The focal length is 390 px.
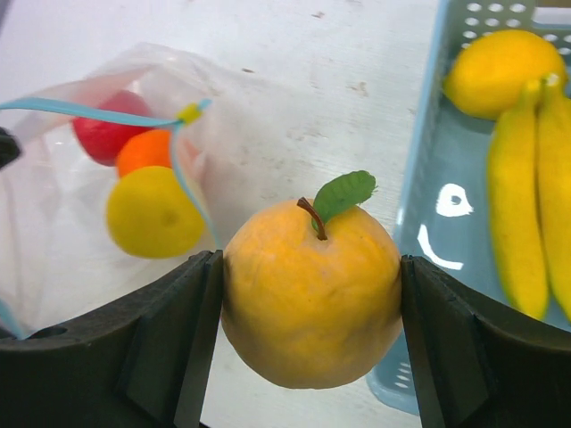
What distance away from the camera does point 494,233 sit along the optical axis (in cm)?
28.4

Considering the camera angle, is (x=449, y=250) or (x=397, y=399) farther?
(x=449, y=250)

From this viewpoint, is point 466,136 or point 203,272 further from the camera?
point 466,136

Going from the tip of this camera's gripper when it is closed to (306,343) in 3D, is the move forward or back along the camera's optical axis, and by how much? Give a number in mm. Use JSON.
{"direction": "back", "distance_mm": 24}

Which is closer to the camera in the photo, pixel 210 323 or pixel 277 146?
pixel 210 323

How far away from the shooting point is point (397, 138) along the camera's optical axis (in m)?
0.346

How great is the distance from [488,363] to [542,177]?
0.253 m

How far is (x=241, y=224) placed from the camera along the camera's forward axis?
15.31 inches

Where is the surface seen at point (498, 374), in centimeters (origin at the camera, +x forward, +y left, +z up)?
(6.7, -3.9, -2.9)

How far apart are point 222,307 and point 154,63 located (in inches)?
15.50

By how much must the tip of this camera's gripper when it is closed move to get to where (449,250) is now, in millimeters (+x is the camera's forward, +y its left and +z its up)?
(166, -128, -12)

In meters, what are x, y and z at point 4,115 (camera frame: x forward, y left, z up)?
(0.208, 0.143, 0.050)

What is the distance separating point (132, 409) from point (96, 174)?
1.424ft

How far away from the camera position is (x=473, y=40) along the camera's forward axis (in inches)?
11.92

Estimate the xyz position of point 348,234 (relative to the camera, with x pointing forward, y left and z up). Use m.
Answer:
(0.136, -0.023, -0.007)

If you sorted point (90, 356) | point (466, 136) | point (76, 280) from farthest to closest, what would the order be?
point (76, 280)
point (466, 136)
point (90, 356)

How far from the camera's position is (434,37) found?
0.263 metres

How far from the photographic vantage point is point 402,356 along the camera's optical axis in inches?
11.74

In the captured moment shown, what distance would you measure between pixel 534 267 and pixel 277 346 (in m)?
0.226

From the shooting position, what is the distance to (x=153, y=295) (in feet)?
0.330

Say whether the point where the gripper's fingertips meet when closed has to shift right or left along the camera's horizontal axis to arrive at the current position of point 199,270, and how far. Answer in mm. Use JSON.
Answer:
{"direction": "left", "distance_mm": 37}

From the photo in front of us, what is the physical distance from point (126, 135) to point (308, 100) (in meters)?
0.177

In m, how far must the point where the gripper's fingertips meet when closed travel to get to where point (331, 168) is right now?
0.226

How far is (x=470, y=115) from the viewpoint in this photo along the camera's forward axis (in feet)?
0.977

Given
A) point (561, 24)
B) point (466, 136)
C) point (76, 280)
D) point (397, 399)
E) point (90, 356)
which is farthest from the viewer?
point (76, 280)

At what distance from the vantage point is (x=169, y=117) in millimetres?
437

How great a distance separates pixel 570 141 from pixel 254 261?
253 mm
